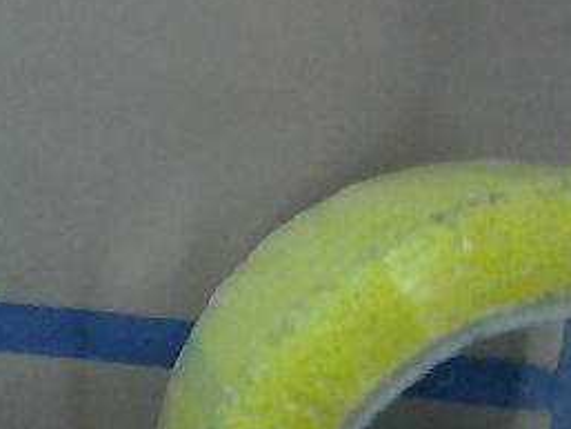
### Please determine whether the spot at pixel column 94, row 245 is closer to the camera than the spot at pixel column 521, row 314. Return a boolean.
false

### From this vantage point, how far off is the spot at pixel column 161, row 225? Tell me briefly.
From the lens, the spot at pixel column 161, row 225 is about 7.9 in away.

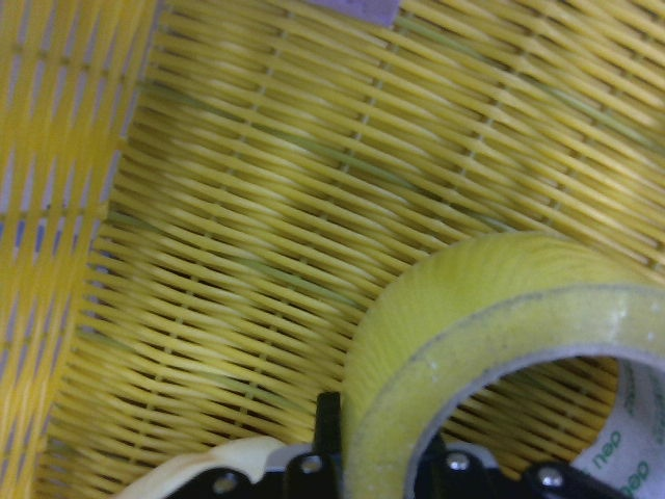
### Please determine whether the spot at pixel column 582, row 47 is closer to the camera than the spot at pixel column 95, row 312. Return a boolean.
true

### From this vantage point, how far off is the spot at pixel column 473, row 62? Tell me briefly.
From the lens, the spot at pixel column 473, row 62 is about 6.2 in away.

